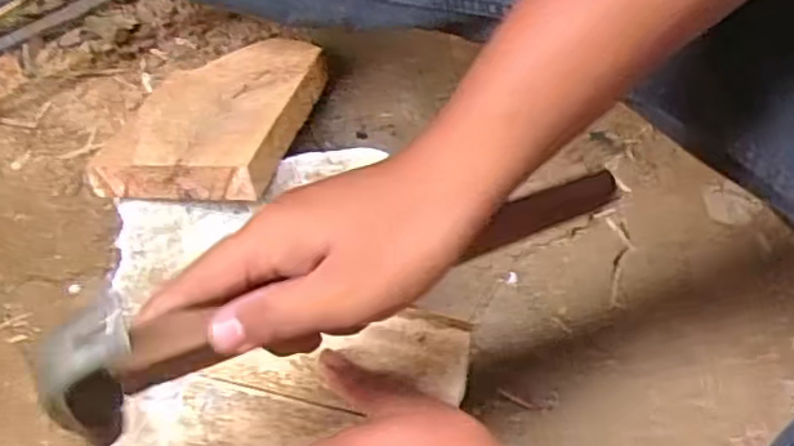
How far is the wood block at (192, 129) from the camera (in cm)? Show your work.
Endpoints: (92, 190), (321, 49)
Physical size ~ 20.0 cm
Size in pixels = sqrt((321 - 92)**2 + (190 - 49)**2) = 269 px
Focal length ~ 760 px
Depth = focal length * physical size / size in pixels = 760 * 20.0 / 269 = 56.5 cm
